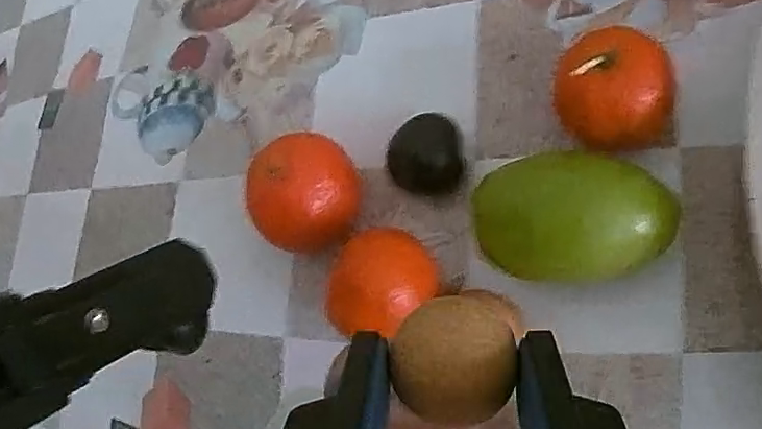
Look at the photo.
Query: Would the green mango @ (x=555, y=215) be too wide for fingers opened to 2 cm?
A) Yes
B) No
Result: A
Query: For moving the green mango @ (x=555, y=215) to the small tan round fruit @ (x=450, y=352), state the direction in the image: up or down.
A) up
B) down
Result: B
